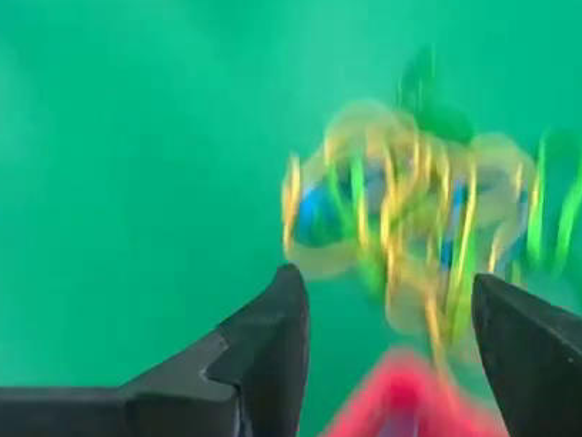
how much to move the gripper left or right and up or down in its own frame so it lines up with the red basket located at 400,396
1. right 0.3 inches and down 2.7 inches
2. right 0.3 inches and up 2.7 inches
1
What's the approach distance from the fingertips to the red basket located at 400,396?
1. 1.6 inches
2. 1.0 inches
1
